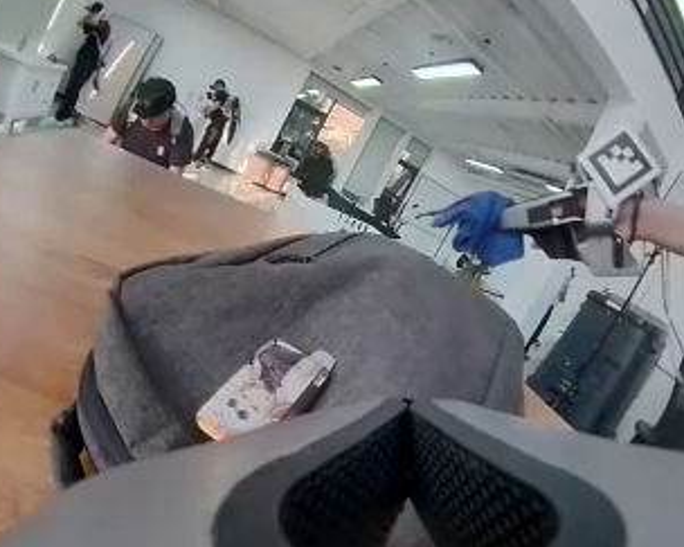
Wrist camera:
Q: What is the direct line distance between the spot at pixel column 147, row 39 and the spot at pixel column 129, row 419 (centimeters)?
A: 593 cm
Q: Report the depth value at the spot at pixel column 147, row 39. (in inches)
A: 161 in
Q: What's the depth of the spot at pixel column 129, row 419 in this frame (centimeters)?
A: 15 cm
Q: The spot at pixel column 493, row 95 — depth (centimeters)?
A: 331 cm
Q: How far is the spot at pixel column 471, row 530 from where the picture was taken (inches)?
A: 3 in
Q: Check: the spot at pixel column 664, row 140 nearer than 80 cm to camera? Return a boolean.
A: false
